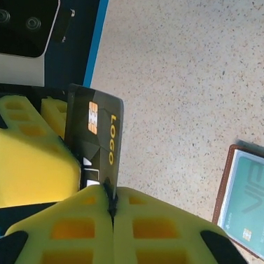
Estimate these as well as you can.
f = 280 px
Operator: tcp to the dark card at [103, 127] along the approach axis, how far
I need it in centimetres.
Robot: 1.1 cm.
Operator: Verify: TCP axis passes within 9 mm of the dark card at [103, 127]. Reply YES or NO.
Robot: NO.
